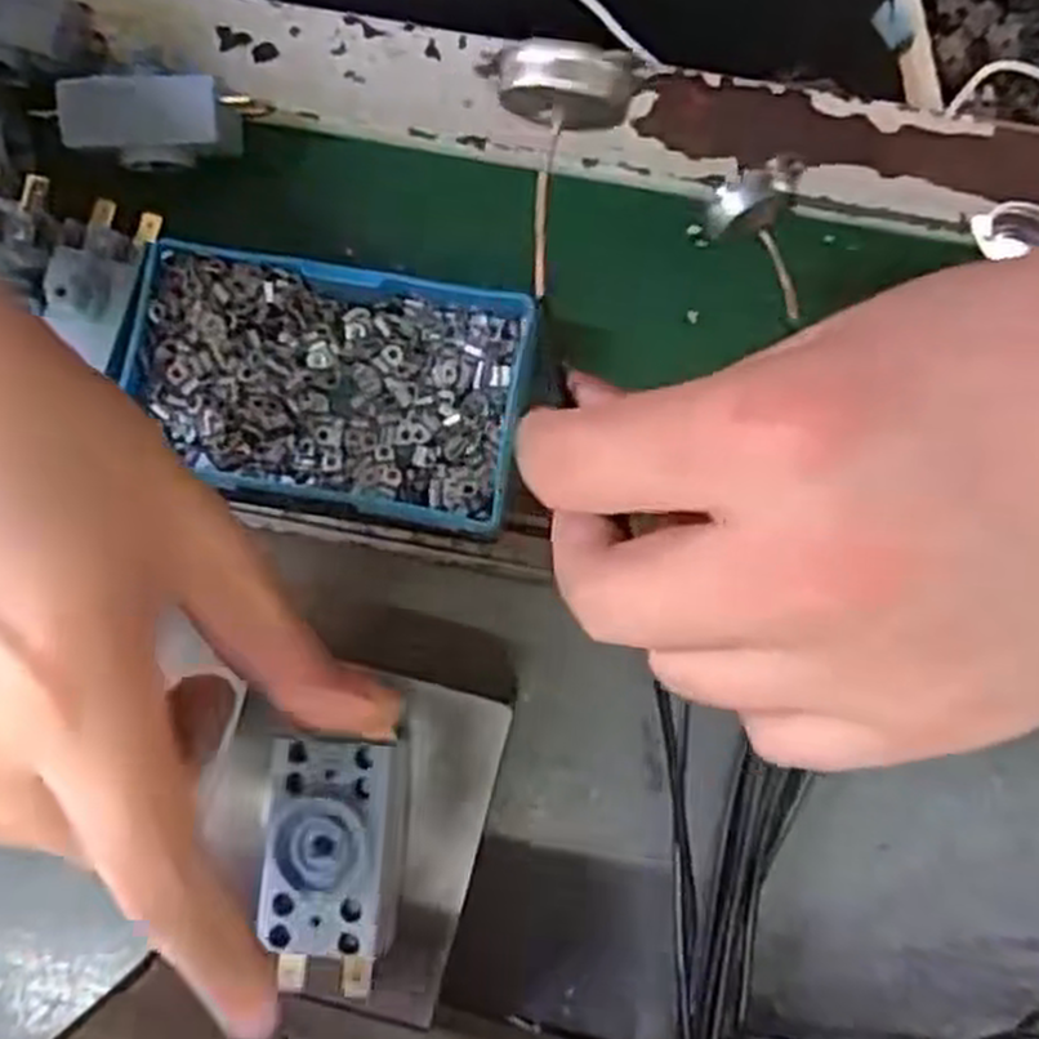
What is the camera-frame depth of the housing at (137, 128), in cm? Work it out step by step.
Opposite edges: (58, 125), (241, 118)
Real size across the line of sight ≈ 5.5 cm
Apparent size = √((241 − 58)² + (125 − 118)²) = 183 px
Focal length ≈ 1030 px
Distance = focal length × real size / apparent size = 1030 × 5.5 / 183 = 31.0 cm
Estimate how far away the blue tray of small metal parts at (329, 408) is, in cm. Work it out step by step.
Opposite edges: (127, 348), (523, 411)
Real size across the line of sight ≈ 11.9 cm
Apparent size = √((523 − 127)² + (411 − 348)²) = 401 px
Distance = focal length × real size / apparent size = 1030 × 11.9 / 401 = 30.6 cm
